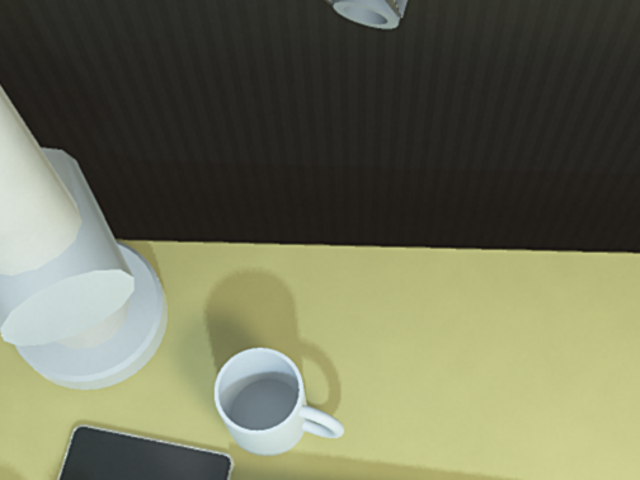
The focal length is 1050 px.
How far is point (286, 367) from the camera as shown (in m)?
0.88

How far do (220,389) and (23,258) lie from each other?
20.7 centimetres

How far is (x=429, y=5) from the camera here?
0.88 meters

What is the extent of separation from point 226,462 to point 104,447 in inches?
4.18

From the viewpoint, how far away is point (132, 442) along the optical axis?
0.92 metres

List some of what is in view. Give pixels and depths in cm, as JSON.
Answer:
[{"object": "mug", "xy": [267, 401], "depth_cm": 93.3}, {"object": "phone", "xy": [144, 479], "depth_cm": 90.7}]

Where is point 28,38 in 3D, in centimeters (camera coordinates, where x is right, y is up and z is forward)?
(-25.8, 17.8, 95.6)

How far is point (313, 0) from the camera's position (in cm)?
88.0

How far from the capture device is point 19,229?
69.9 cm

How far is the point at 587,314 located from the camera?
0.96m

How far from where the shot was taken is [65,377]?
918mm

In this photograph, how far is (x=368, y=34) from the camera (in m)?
0.92

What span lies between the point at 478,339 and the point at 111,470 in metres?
0.34

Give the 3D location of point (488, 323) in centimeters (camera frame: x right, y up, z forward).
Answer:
(15.4, -7.6, 95.8)
